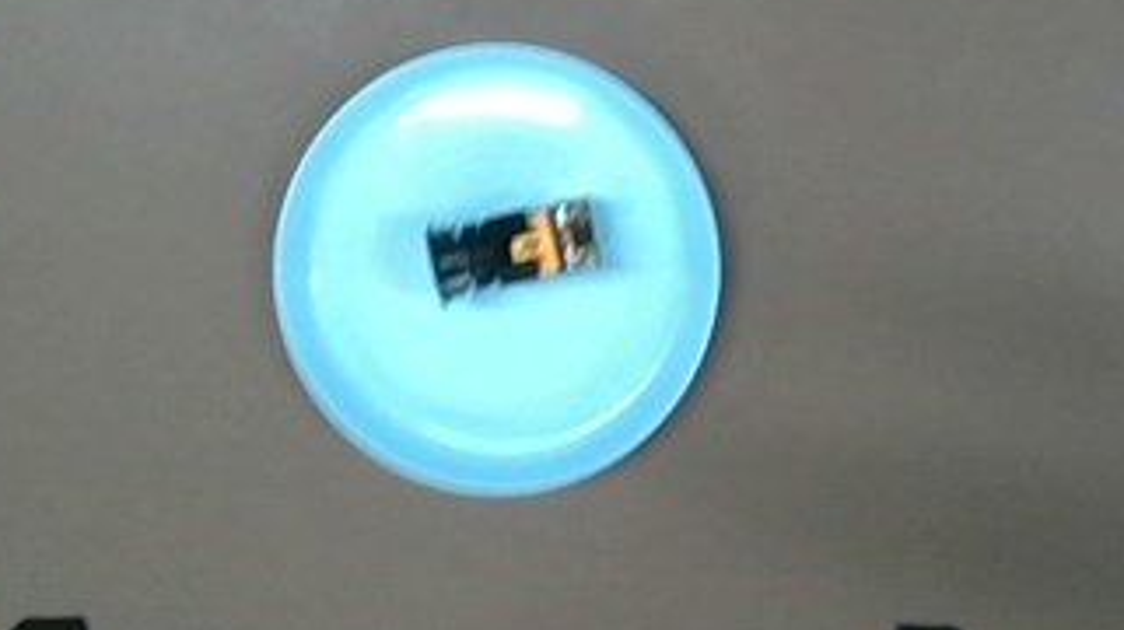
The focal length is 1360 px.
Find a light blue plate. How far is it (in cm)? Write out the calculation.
Location: (516, 390)
Edge pixels: (497, 47), (497, 495)
Apparent span = 495 - 47 = 448 px
True span: about 18.7 cm
Distance from the camera = focal length * true span / apparent span = 1360 * 18.7 / 448 = 56.8 cm
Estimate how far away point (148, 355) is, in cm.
59.5
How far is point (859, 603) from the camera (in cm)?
57.0
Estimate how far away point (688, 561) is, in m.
0.576
